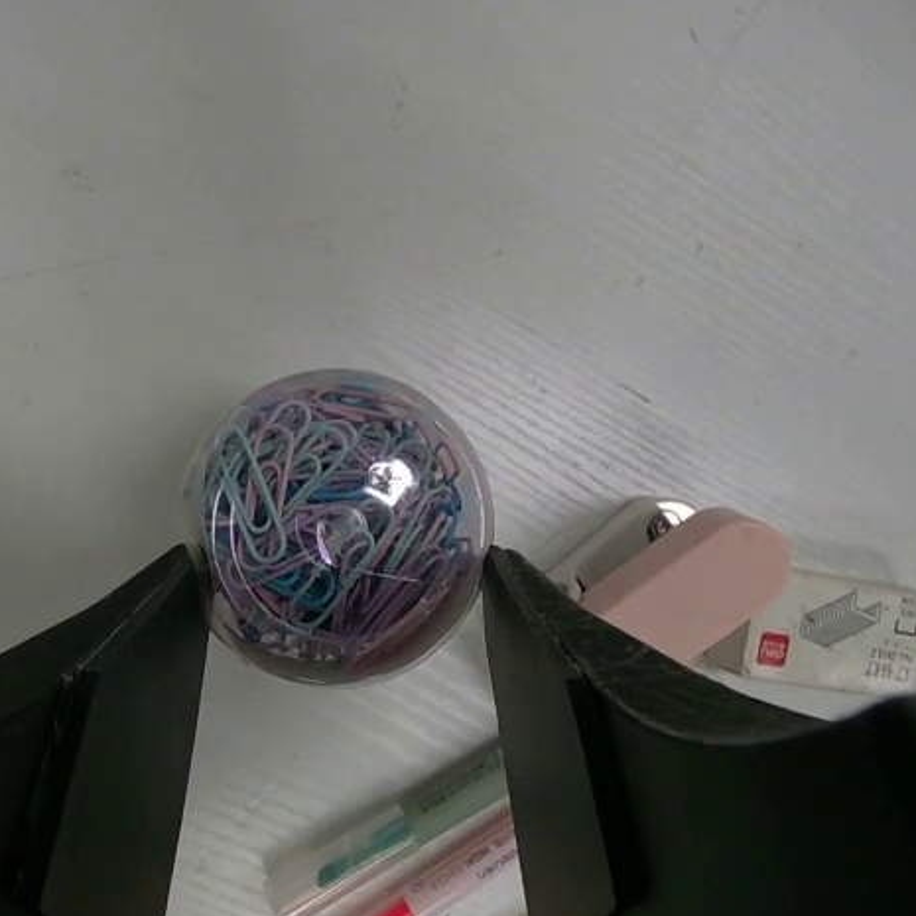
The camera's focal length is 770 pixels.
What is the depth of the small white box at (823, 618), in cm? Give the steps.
Actual size ≈ 2.9 cm
Edges: (813, 687), (830, 576)
Size in pixels = √((830 − 813)² + (687 − 576)²) = 112 px
Depth = focal length × actual size ÷ size in pixels = 770 × 2.9 ÷ 112 = 19.9 cm
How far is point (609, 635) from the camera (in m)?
0.10
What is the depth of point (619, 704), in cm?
7.3
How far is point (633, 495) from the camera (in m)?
0.21
